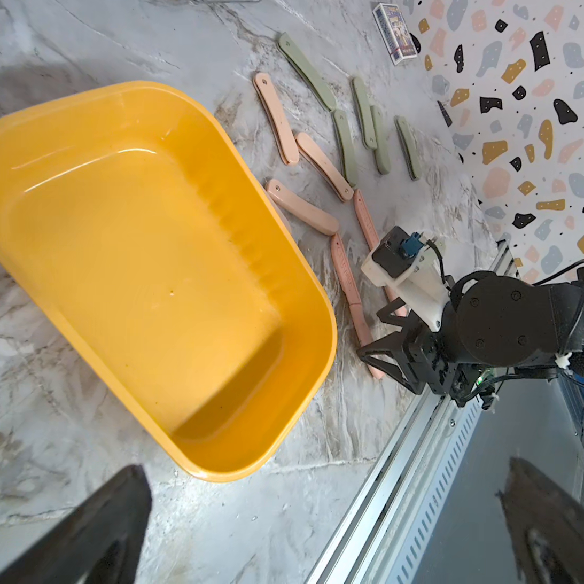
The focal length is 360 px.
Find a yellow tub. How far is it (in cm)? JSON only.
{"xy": [116, 204], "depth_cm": 27.0}
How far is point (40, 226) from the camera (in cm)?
23.7
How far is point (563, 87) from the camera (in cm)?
61.7
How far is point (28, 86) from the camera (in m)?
0.251
